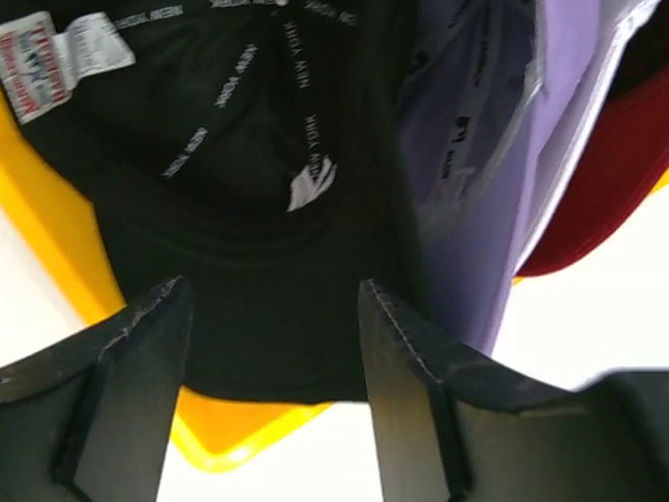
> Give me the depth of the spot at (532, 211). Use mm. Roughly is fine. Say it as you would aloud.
Two hundred seventeen millimetres.
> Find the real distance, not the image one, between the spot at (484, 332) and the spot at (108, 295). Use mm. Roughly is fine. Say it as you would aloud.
One hundred seventy-six millimetres.
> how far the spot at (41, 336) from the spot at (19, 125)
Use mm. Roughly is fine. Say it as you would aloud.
One hundred twenty-six millimetres.
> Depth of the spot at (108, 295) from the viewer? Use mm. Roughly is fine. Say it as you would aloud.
Two hundred forty-eight millimetres.
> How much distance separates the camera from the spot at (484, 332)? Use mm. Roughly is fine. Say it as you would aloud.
One hundred seventy millimetres.
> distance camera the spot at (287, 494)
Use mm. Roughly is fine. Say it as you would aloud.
Three hundred forty millimetres.
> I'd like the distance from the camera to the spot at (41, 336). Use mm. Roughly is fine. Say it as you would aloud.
Two hundred ninety-three millimetres.
